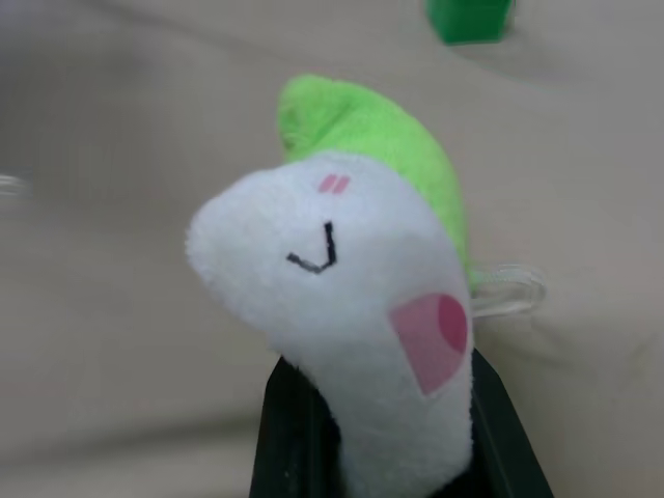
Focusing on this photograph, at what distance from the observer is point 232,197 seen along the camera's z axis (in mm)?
63

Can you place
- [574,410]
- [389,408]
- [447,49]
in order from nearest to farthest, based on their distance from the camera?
[389,408]
[574,410]
[447,49]

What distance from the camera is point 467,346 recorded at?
5.9 centimetres

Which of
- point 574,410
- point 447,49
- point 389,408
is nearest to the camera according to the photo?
point 389,408

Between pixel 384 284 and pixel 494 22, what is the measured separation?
199 mm

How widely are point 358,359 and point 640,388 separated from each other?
97 mm

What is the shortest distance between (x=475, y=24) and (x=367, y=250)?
190mm

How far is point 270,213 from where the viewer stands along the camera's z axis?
0.195 ft

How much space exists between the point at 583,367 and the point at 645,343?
21 mm

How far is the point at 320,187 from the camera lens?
0.200ft

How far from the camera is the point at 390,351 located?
0.05m

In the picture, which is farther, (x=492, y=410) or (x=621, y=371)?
(x=621, y=371)

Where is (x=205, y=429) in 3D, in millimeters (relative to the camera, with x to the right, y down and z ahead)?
(-27, 41, 92)

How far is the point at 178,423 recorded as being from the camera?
0.309 feet

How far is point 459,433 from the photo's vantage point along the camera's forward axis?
0.06 metres

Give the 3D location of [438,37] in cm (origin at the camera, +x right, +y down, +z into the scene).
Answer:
(5.6, -10.5, 20.3)

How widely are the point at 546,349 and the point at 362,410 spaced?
80mm

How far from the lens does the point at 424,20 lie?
0.696 ft

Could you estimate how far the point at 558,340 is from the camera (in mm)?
113

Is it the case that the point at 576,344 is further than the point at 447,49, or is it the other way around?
the point at 447,49

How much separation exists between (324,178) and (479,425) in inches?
1.69

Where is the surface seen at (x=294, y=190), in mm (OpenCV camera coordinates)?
(-5, -9, 61)

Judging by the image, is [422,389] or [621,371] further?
[621,371]
